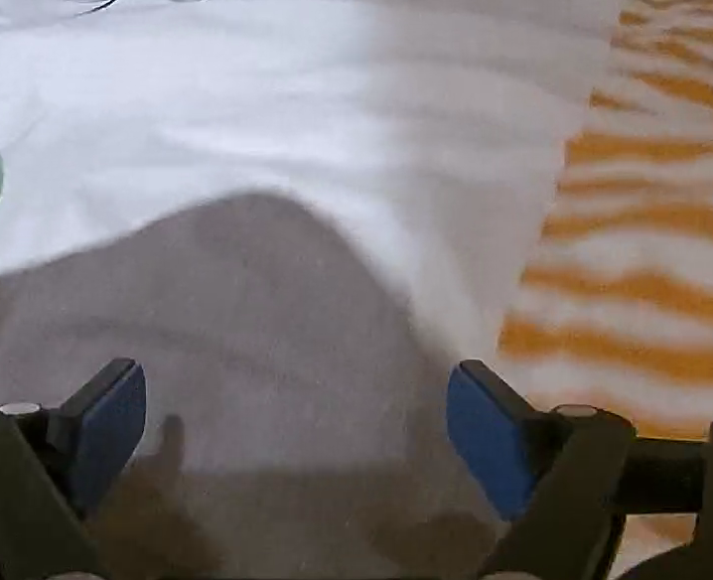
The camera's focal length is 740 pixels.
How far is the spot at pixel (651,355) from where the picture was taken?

24.2 centimetres.

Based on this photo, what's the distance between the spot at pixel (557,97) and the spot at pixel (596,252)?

12.5 centimetres.

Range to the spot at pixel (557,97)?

37.3 centimetres.

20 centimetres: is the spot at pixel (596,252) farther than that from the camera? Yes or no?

Yes.

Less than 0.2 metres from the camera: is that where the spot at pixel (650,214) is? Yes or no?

No.

